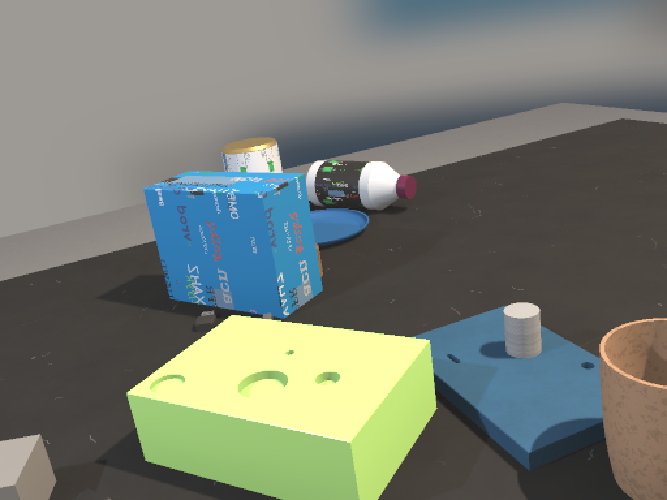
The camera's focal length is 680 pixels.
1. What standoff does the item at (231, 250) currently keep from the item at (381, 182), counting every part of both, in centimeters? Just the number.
21.8
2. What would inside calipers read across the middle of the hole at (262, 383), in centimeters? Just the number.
3.2
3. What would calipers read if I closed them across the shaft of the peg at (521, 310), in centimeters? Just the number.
2.5
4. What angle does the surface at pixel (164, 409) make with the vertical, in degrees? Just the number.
0
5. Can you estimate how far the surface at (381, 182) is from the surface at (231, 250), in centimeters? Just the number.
29.4
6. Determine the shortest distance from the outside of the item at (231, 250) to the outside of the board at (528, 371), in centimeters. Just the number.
13.5
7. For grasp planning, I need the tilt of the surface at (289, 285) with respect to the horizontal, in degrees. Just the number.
90
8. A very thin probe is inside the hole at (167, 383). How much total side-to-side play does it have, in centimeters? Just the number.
2.3
